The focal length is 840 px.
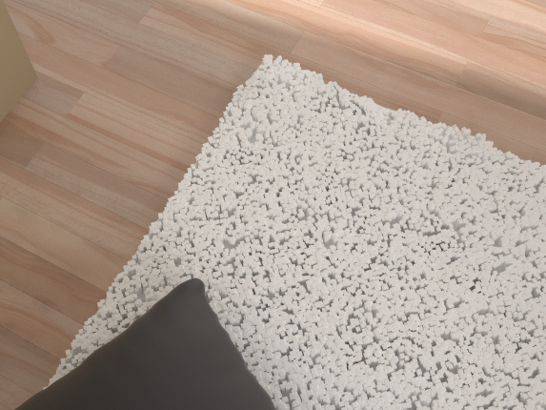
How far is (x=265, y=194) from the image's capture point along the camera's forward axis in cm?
191

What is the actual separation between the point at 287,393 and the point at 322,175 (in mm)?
496

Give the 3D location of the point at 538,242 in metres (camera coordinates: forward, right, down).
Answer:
(1.83, 0.57, 0.08)

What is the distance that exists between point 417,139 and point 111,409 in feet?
3.04

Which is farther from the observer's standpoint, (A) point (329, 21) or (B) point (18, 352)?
(A) point (329, 21)

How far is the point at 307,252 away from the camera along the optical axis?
1840 mm

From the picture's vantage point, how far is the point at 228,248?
189 cm

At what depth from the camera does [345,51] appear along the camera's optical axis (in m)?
2.14

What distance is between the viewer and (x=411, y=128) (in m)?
1.99

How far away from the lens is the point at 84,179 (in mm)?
1988

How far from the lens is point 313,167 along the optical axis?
194 centimetres

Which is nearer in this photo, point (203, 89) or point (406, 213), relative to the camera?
point (406, 213)

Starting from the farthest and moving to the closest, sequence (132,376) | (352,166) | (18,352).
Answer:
(352,166) → (18,352) → (132,376)

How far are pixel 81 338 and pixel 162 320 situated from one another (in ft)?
0.79

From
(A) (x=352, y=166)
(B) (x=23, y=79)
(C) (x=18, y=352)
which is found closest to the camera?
(C) (x=18, y=352)

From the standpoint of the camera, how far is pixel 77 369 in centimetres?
161

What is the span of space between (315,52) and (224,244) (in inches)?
23.1

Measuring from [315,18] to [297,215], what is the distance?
60 cm

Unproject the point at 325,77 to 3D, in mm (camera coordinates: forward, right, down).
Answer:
(2104, 132, -321)

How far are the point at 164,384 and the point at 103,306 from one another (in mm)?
335

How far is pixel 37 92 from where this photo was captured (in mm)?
2119

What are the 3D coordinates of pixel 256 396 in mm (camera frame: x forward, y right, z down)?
(1551, -30, 343)

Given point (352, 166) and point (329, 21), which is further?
point (329, 21)
